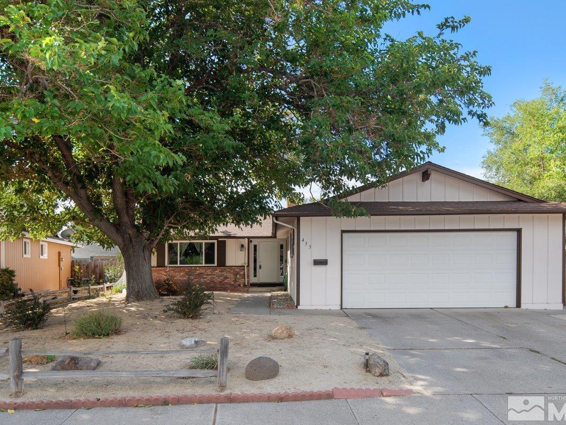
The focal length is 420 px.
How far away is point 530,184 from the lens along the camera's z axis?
27.8 metres

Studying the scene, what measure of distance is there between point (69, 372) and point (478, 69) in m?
11.0

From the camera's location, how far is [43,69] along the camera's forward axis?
6.50 m

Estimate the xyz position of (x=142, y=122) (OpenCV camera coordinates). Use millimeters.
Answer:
(-2198, -1407, 6639)

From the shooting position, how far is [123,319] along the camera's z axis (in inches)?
394

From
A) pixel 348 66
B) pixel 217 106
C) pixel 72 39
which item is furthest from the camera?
pixel 217 106

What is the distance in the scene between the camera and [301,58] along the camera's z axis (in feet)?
32.8

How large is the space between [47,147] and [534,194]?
25.8m

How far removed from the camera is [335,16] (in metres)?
9.13

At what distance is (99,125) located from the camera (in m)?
6.64

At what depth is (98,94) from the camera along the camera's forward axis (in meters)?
6.09

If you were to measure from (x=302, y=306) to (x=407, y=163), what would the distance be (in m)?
5.04

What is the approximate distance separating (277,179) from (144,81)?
20.9ft

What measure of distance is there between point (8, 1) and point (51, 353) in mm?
5163

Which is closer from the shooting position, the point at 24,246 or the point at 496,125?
the point at 24,246

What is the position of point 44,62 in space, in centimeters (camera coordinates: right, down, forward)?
(-328, -206, 586)

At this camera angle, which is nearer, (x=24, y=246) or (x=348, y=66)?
(x=348, y=66)

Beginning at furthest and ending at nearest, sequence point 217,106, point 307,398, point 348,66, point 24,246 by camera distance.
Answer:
point 24,246 > point 217,106 > point 348,66 > point 307,398

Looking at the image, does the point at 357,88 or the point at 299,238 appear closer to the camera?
the point at 357,88

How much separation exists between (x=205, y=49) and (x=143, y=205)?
4.98m

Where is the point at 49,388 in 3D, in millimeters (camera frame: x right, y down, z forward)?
(-3147, 2368, 5726)

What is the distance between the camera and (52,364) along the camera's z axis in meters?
6.69

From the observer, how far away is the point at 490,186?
1234 cm
